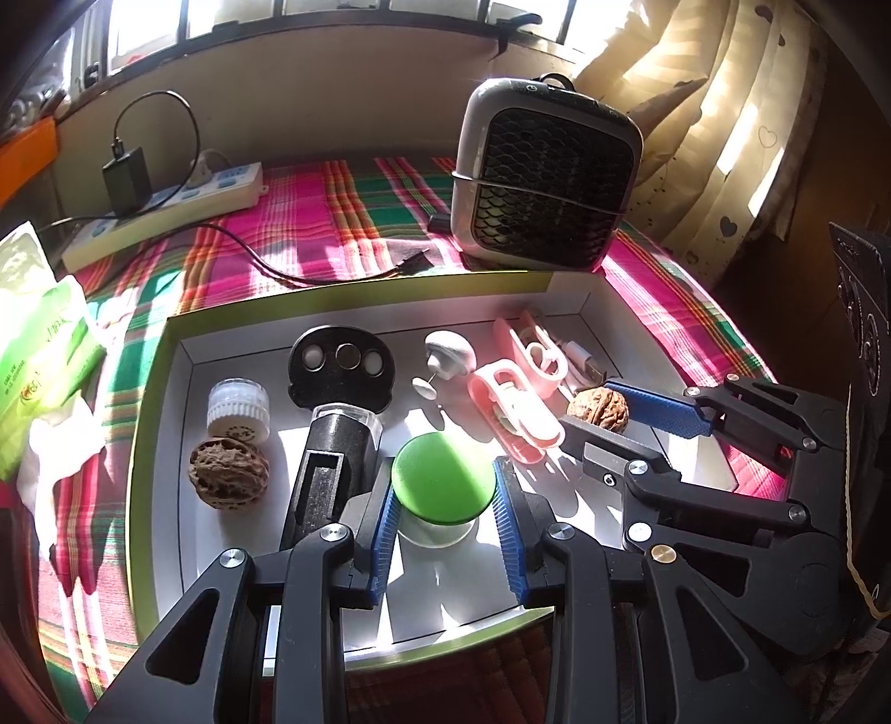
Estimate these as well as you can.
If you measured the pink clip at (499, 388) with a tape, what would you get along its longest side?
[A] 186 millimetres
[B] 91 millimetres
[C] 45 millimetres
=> C
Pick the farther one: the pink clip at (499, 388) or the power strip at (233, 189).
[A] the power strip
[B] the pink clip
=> A
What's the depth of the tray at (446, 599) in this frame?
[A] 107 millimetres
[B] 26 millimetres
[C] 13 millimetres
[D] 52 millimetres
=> A
